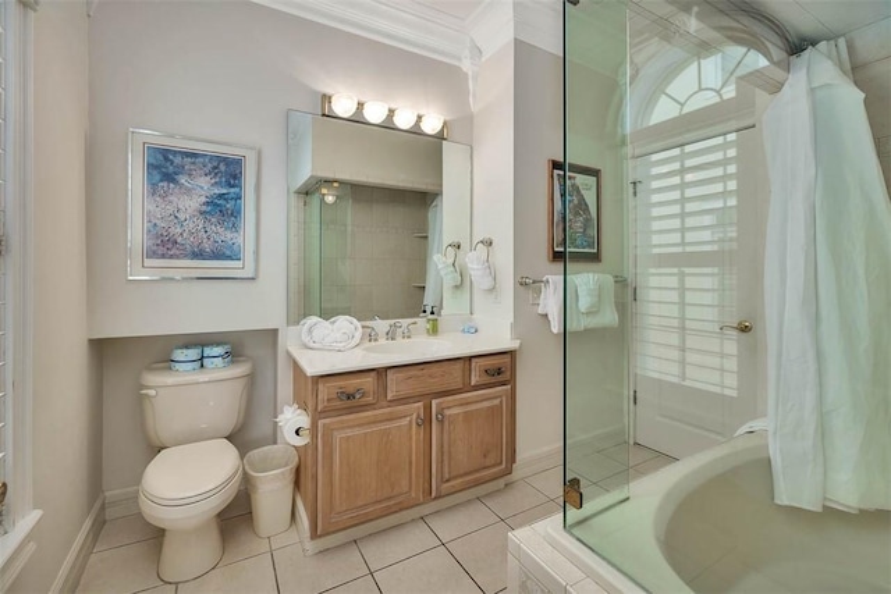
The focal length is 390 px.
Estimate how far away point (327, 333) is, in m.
1.966
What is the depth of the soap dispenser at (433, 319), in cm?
236.7
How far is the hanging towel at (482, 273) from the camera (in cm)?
235.4
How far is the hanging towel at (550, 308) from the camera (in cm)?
226.8
